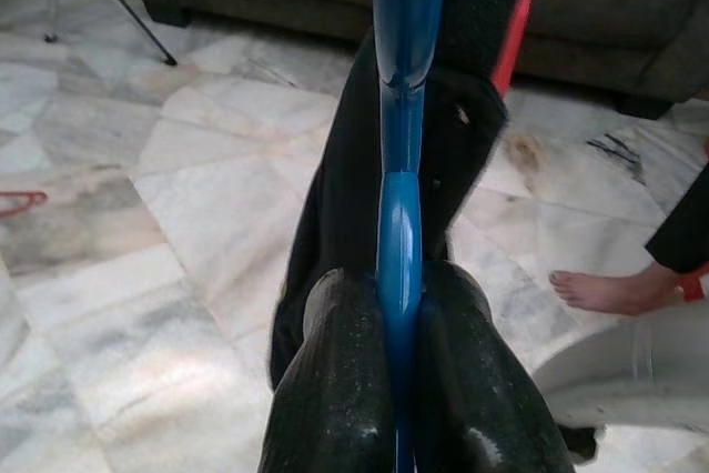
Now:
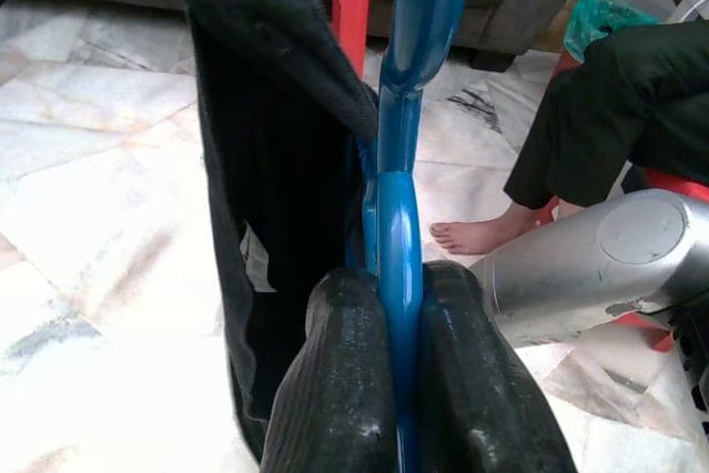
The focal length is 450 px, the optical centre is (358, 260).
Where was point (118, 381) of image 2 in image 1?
[222, 367]
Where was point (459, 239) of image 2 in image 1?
[581, 291]
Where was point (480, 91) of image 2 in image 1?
[625, 138]
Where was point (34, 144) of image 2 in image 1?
[191, 143]
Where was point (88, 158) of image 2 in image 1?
[232, 160]
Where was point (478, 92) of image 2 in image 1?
[623, 139]
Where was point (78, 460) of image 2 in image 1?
[177, 432]
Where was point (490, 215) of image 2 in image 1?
[621, 272]
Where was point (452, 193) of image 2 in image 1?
[579, 242]
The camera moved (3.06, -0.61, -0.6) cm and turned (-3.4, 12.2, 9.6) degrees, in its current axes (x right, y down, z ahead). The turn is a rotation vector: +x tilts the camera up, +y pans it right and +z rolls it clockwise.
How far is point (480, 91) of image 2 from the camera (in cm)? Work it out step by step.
In image 1: (625, 138)
Lens distortion: small
Without the rotation = (625, 138) rotated by (3.4, -12.2, -9.6) degrees = (489, 89)
Disparity in x = 489 - 480 = 9 px, too small to triangulate
Estimated depth ~ 145.7 cm
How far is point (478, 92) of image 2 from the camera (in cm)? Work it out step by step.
In image 1: (623, 139)
Lens distortion: small
Without the rotation = (623, 139) rotated by (3.4, -12.2, -9.6) degrees = (487, 90)
Disparity in x = 487 - 478 = 9 px, too small to triangulate
Estimated depth ~ 145.1 cm
